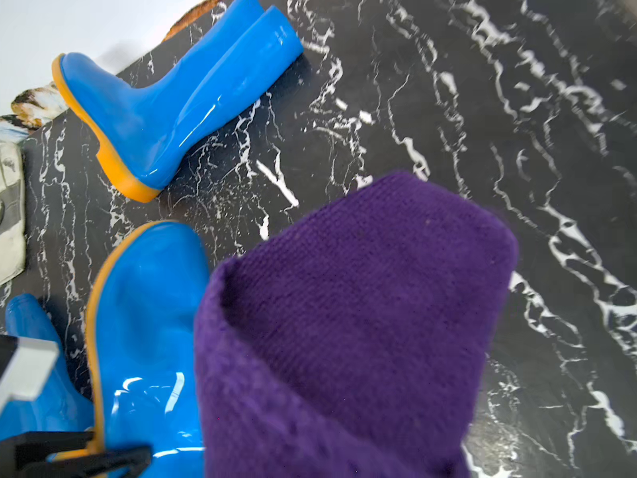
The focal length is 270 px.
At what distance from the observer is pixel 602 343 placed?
7.88 inches

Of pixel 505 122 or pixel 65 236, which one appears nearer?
pixel 505 122

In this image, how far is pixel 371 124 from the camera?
0.291 m

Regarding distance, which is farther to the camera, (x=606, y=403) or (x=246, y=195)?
(x=246, y=195)

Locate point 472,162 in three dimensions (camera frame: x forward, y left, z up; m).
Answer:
(0.251, -0.146, 0.067)

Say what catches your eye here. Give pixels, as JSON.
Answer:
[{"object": "purple cloth", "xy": [343, 331]}]

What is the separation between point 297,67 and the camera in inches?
13.17

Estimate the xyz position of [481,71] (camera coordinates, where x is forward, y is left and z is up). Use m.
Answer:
(0.263, -0.161, 0.153)

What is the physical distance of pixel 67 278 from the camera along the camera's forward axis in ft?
1.327

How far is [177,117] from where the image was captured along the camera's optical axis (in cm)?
33.5

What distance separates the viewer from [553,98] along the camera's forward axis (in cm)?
23.9

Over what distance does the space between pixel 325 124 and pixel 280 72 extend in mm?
89

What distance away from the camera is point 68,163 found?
0.451 m

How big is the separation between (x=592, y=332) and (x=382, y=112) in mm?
255

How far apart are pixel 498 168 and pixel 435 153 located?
0.184 feet

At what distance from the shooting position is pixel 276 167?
0.320 meters

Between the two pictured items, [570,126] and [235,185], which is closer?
[570,126]

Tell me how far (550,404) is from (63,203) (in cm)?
66.1
